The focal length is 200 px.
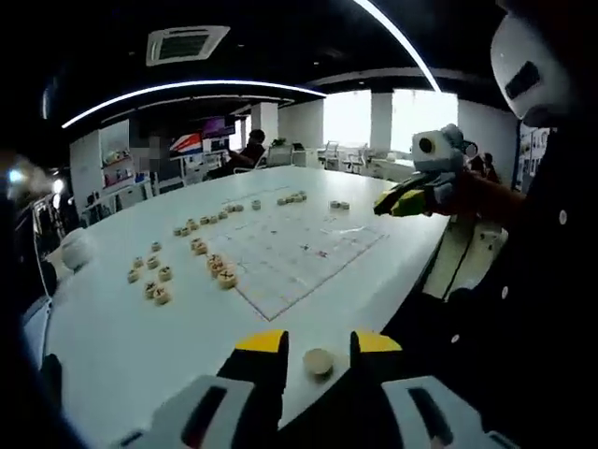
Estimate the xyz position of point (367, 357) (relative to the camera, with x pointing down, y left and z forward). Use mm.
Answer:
(52, -25, 76)

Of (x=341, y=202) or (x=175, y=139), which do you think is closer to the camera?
(x=341, y=202)

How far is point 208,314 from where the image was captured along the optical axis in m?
0.197

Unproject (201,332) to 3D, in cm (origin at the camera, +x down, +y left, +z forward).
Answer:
(9.8, 12.2, 17.3)

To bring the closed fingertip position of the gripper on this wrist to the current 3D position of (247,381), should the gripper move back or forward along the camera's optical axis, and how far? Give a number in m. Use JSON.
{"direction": "back", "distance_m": 0.067}

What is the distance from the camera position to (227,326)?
185 millimetres

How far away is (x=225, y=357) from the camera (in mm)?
152

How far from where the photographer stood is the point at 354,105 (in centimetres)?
424.5

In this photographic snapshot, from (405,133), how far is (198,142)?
5834mm

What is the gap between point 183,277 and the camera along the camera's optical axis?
0.830ft

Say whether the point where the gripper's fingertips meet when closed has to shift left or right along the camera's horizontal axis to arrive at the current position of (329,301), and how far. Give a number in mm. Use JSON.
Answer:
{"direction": "right", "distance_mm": 21}

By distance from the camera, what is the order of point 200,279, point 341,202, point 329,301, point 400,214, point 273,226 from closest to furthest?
1. point 400,214
2. point 329,301
3. point 200,279
4. point 273,226
5. point 341,202

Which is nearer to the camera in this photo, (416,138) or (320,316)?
(320,316)

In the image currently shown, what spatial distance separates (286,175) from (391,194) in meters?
0.827

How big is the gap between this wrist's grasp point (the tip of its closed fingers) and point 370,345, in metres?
0.049

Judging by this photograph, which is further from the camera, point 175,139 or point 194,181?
point 175,139

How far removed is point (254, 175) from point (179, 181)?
192.0 centimetres

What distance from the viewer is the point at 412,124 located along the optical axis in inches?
139.46

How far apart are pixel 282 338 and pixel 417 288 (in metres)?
0.223

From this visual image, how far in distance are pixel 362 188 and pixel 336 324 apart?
0.629 metres

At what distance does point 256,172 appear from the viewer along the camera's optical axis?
1.132 m

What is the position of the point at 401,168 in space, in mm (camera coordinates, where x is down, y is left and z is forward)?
(-865, -1029, 2037)

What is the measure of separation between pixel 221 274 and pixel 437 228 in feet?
1.525

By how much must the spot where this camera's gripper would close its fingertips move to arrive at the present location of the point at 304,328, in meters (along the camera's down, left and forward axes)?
(0.038, 0.007, 0.066)

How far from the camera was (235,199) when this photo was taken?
0.608 m

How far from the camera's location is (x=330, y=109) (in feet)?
15.509

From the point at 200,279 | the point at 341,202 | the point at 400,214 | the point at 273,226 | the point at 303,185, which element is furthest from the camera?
the point at 303,185
